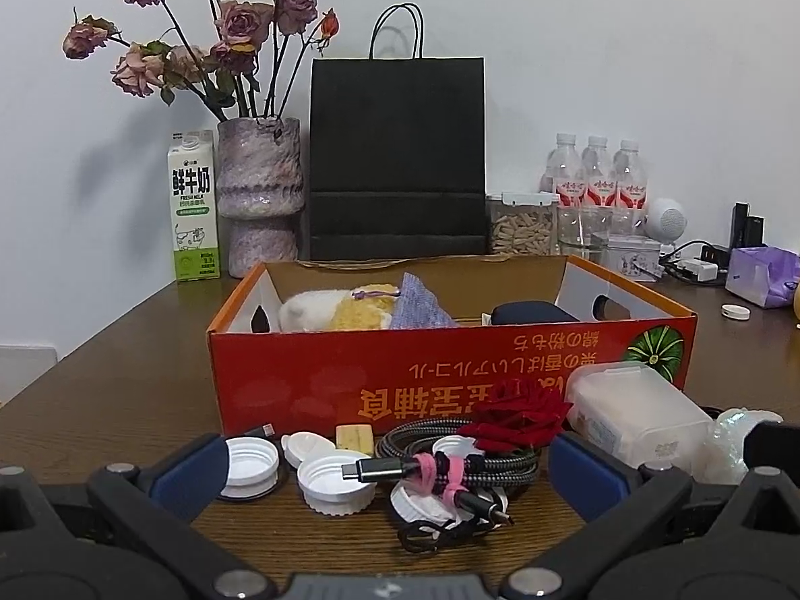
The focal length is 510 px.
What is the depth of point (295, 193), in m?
0.712
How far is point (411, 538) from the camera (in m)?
0.206
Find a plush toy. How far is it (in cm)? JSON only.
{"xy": [368, 307], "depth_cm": 38.9}
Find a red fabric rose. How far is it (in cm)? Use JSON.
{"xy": [522, 413], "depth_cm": 24.0}
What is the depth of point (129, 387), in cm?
36.9
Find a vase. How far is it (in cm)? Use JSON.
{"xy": [257, 166], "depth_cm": 67.3}
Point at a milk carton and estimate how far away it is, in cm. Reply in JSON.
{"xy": [193, 209], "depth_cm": 71.0}
